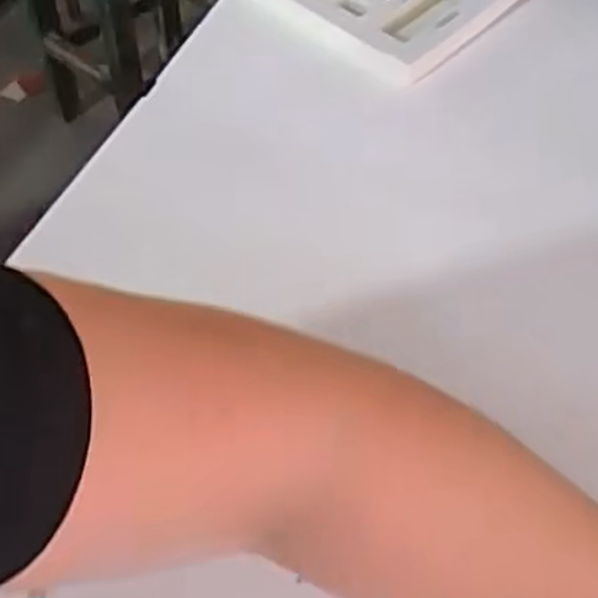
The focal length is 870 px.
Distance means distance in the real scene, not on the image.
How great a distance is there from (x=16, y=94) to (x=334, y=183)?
97.5 centimetres

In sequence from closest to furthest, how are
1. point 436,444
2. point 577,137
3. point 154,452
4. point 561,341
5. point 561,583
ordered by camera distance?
point 154,452, point 436,444, point 561,583, point 561,341, point 577,137

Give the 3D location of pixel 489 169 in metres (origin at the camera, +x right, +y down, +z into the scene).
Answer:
(0.186, -0.128, 0.828)

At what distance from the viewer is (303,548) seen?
32.5cm

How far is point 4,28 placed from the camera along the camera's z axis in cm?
155.9

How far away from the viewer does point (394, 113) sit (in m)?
0.849

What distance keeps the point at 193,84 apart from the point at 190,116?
0.125 ft

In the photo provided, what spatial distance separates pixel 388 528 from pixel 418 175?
0.551 meters

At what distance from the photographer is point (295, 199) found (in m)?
0.842

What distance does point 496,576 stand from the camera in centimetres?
35.2

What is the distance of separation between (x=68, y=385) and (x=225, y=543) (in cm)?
8.9

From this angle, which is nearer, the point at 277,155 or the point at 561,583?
the point at 561,583

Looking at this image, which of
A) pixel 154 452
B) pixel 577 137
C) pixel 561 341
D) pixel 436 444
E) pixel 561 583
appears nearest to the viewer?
pixel 154 452

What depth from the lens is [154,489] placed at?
28.1 centimetres

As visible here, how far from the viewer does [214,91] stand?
859 millimetres

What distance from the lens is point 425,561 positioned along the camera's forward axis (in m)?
0.343

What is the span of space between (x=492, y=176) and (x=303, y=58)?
228mm

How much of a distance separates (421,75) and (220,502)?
0.653m

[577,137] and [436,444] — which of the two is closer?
[436,444]

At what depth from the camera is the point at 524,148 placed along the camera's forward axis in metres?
0.825

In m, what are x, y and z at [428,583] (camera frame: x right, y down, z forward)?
(0.051, 0.105, 0.350)

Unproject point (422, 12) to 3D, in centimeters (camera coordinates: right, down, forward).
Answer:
(13.6, -31.7, 91.5)

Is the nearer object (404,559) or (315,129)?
(404,559)
